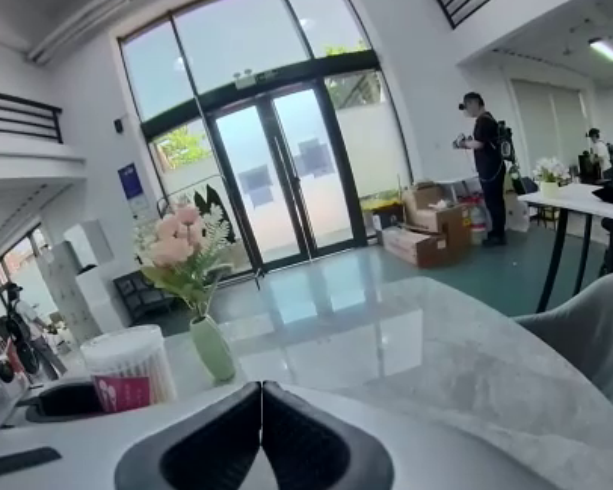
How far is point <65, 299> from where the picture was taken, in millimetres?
About 2150 mm.
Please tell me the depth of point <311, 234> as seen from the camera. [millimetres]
About 3183 mm.
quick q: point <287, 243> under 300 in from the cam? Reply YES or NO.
YES.
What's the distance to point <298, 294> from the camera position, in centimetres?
About 233.1 cm.
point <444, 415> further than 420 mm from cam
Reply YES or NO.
NO.
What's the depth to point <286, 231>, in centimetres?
About 314.0 cm.
